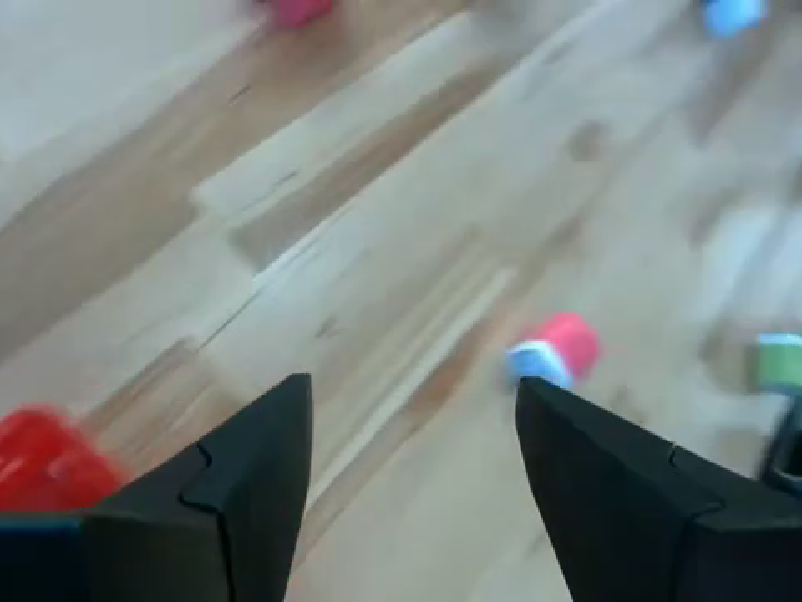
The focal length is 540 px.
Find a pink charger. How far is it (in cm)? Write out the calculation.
Position in the image: (553, 357)
Endpoints: (532, 331), (580, 379)
Apparent size = √((580 - 532)² + (379 - 331)²) = 68 px
Real size ≈ 3.3 cm
Distance from the camera = focal length × real size / apparent size = 540 × 3.3 / 68 = 26.2 cm
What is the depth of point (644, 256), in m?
0.353
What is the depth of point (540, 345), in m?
0.265
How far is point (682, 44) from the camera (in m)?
0.407
